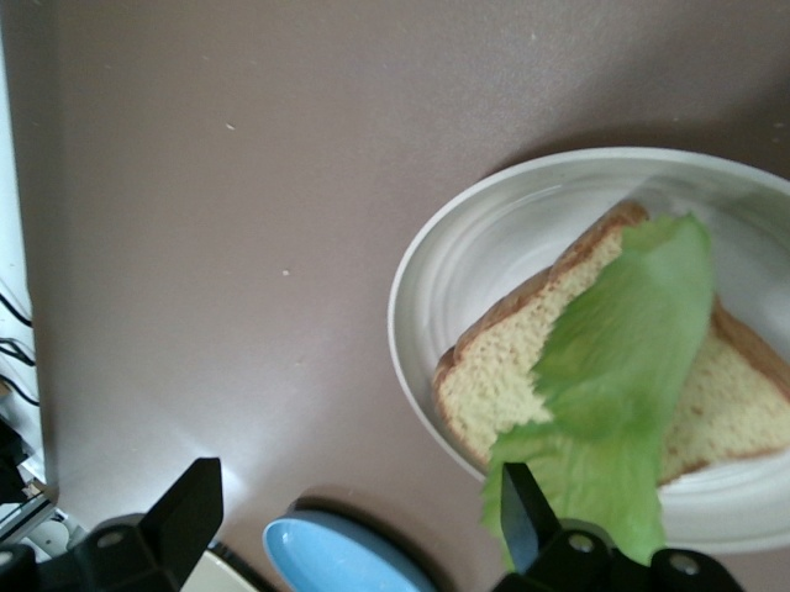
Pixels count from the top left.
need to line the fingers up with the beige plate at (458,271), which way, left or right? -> Right, I think.
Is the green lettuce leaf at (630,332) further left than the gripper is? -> No
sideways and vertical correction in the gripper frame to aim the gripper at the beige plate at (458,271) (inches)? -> Go 1.5 inches right and 2.6 inches up.
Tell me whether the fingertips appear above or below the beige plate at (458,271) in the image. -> In the image, the fingertips are below the beige plate at (458,271).
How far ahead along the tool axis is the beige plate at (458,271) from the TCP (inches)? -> The beige plate at (458,271): 2.4 inches.
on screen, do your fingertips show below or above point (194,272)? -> The fingertips appear below point (194,272) in the camera image.
